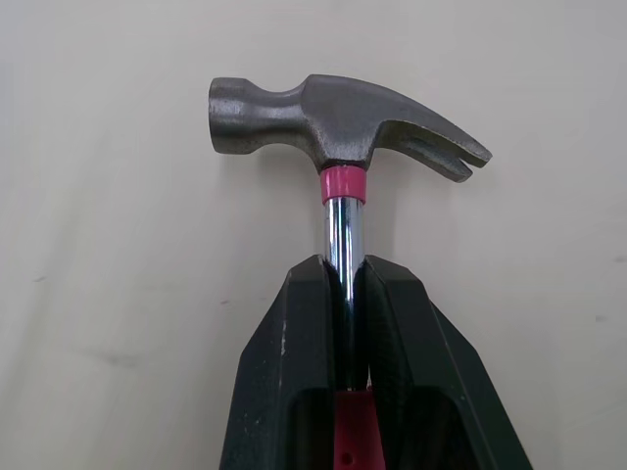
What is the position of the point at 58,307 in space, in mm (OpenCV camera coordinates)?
(-73, 20, 108)

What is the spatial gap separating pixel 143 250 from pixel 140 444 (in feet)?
0.168

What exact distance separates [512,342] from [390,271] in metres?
0.040

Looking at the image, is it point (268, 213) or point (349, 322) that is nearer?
point (349, 322)

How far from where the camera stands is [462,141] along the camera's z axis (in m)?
0.103

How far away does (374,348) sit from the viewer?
0.080 m

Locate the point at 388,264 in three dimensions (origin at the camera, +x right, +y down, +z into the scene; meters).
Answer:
(0.018, 0.007, 0.092)

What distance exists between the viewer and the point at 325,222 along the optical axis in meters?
0.102

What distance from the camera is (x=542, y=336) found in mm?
96

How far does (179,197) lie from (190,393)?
0.184 ft

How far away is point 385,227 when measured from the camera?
108 mm

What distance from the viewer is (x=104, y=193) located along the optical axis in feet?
0.388

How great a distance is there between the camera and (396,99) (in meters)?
0.104

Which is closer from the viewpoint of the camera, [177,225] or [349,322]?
[349,322]

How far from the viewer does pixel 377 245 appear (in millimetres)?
107

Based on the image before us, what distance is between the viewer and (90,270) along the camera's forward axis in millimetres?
111

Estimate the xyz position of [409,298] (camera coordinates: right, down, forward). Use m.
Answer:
(0.018, 0.012, 0.073)

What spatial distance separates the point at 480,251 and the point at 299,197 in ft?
0.175

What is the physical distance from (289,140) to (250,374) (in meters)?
0.066

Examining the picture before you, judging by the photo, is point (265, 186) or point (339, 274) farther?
point (265, 186)

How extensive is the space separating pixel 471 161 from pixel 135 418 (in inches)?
4.44
